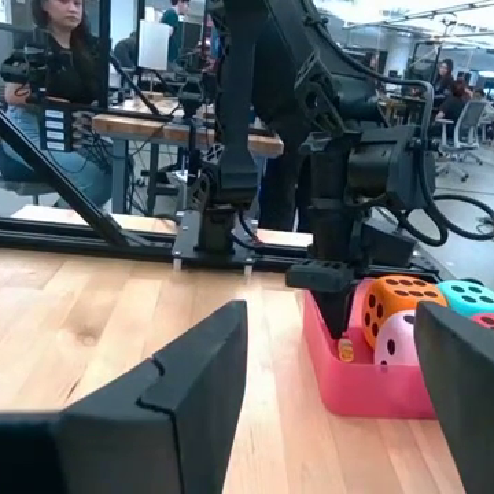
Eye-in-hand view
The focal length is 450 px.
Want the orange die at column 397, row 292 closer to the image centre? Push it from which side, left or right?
right

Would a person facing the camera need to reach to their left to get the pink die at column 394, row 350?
yes

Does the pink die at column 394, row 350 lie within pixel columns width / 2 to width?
yes

